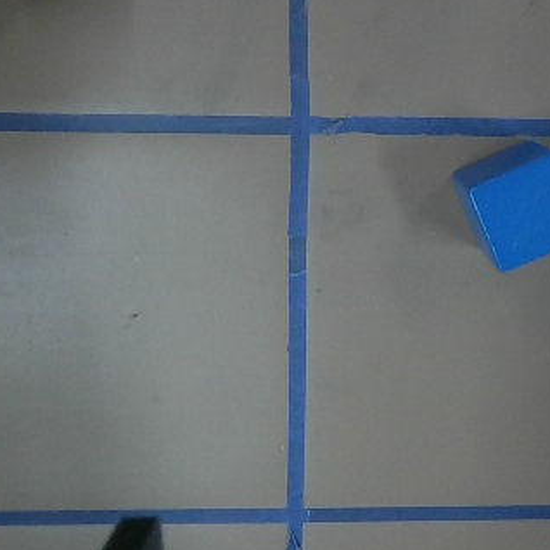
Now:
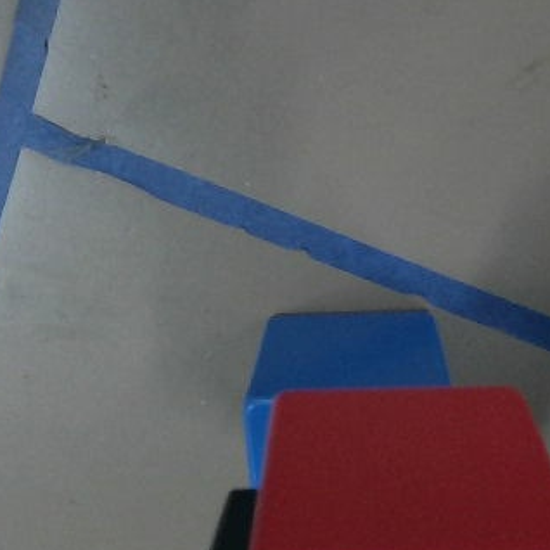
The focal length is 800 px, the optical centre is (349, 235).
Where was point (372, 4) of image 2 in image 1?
[449, 3]
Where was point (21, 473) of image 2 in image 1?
[355, 308]
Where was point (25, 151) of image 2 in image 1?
[311, 136]
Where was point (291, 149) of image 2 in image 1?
[435, 85]
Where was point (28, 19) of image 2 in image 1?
[296, 72]
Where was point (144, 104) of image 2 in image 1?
[360, 91]
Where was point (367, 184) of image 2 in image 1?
[476, 88]
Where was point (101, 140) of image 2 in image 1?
[345, 116]
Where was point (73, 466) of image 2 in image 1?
[380, 294]
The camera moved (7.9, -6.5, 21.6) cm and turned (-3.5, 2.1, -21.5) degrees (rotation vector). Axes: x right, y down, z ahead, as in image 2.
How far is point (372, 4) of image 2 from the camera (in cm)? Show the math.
In image 1: (449, 3)
Lens distortion: small
With the camera's turn undone = (449, 3) rotated by (3.5, -2.1, 21.5) degrees = (510, 0)
Shift in x = 510 - 372 = 138 px
Pixels from centre = 510 - 349 = 161 px
Depth = (focal length · move right - pixels from centre · move ahead) / shift = (800 · 7.9 - 161 · 21.6) / 138 = (6320 - 3477.6) / 138 = 2842.4 / 138 = 20.6 cm
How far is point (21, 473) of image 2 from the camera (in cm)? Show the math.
In image 1: (355, 308)
Lens distortion: small
With the camera's turn undone = (355, 308) rotated by (3.5, -2.1, 21.5) degrees = (308, 252)
Shift in x = 308 - 21 = 287 px
Pixels from centre = 308 - 349 = -41 px
Depth = (focal length · move right - pixels from centre · move ahead) / shift = (800 · 7.9 - (-41) · 21.6) / 287 = (6320 - (-885.6)) / 287 = 7205.6 / 287 = 25.1 cm
